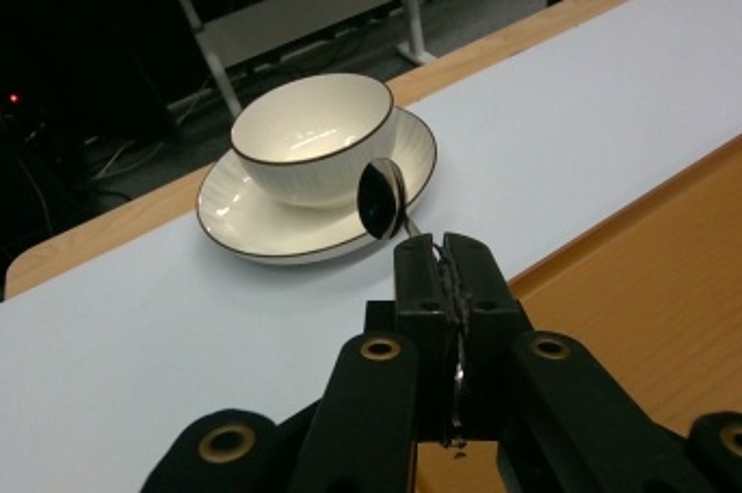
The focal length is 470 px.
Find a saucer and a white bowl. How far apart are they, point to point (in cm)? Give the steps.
Saucer: pixel (277, 232), depth: about 34.0 cm
White bowl: pixel (314, 128), depth: about 36.6 cm
Difference across the image: about 8.5 cm
Depth difference = 36.6 - 34.0 = 2.6 cm
Total distance = sqrt(difference across the image^2 + depth difference^2) = sqrt(8.5^2 + 2.6^2) = 8.9 cm
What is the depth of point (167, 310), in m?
0.320
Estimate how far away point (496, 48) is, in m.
0.530
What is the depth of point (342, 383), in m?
0.066
